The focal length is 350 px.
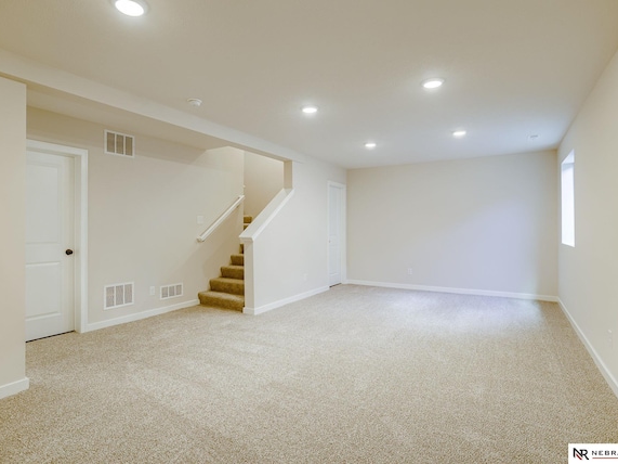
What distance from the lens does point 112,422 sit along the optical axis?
2081mm

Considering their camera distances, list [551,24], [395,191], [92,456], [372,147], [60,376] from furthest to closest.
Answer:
[395,191]
[372,147]
[60,376]
[551,24]
[92,456]

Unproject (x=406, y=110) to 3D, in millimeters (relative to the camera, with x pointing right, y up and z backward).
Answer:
(1002, 1259, -3613)

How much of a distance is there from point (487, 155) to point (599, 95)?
3.06 meters

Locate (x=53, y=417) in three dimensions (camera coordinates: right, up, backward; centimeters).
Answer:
(-160, -116, -212)

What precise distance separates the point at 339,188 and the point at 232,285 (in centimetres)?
309

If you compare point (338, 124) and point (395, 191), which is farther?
point (395, 191)

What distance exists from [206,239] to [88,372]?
2.76 meters

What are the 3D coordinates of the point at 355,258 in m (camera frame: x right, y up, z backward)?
(0.96, -0.55, -7.23)

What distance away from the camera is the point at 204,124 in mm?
3857

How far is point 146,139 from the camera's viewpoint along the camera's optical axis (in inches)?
177

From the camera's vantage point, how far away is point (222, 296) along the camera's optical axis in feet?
16.4

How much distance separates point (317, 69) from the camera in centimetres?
269

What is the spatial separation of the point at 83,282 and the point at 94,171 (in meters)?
1.27

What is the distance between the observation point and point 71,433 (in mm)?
1973

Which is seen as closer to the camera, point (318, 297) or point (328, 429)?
point (328, 429)

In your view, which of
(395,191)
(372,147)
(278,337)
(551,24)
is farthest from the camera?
(395,191)

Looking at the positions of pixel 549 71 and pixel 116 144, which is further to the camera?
pixel 116 144

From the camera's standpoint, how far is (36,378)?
266 cm

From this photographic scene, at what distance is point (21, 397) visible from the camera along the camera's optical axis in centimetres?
237

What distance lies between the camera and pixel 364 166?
22.7ft

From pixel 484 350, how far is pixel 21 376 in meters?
3.88

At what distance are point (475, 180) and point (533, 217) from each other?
1050 mm
